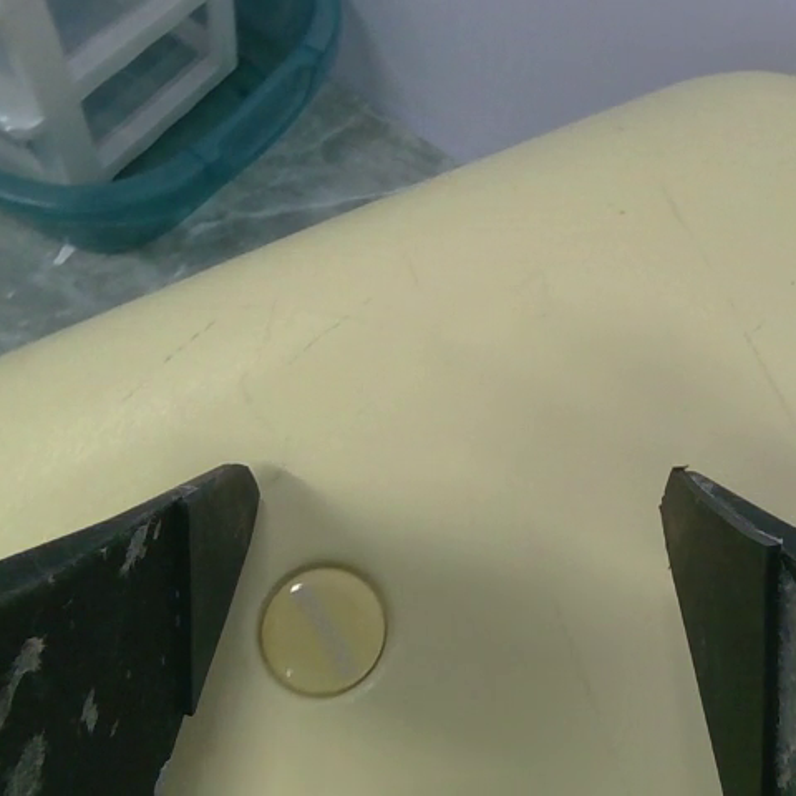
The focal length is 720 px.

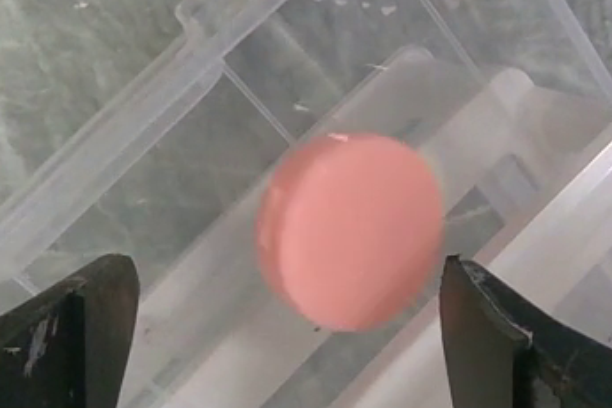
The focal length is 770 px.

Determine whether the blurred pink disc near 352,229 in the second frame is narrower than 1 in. no
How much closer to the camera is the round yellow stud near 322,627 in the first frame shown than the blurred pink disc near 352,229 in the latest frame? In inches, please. 2.6 in
